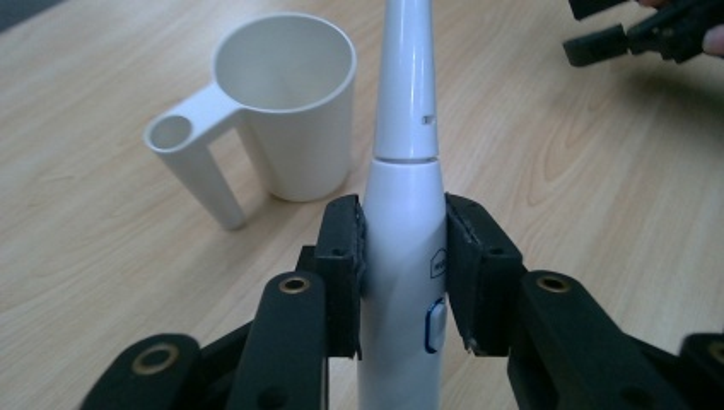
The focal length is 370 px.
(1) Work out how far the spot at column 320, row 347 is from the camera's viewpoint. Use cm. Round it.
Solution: Maybe 6 cm.
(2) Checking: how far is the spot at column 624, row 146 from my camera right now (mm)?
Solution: Around 294 mm.
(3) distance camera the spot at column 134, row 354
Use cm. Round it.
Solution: Somewhere near 6 cm.
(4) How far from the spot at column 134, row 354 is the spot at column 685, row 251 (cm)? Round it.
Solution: Approximately 32 cm.
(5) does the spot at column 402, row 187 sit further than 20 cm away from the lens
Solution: no
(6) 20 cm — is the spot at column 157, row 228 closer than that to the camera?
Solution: no
